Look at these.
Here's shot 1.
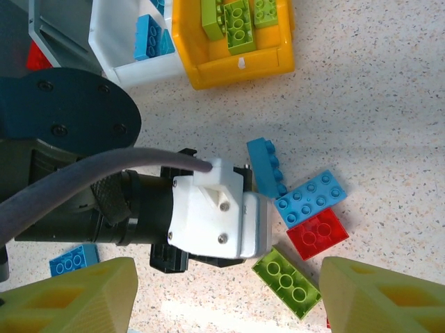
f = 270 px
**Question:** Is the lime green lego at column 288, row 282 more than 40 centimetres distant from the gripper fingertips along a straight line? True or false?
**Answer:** False.

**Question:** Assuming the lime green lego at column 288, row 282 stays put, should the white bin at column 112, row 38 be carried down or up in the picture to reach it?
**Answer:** Down.

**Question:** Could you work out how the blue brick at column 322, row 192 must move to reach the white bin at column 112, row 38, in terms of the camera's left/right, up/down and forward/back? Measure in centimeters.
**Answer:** 24.5 centimetres to the left, then 19.9 centimetres up, then 10.0 centimetres forward.

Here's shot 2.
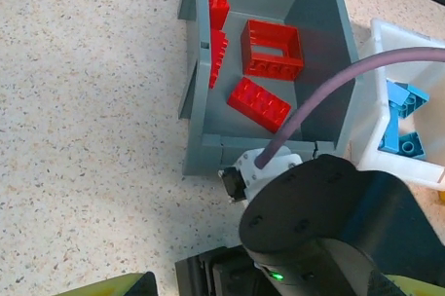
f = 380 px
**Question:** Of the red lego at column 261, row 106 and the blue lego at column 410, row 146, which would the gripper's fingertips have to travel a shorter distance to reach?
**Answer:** The red lego.

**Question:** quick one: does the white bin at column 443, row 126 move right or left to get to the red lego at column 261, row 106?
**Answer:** Left.

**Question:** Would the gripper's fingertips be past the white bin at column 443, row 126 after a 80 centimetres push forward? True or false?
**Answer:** True.

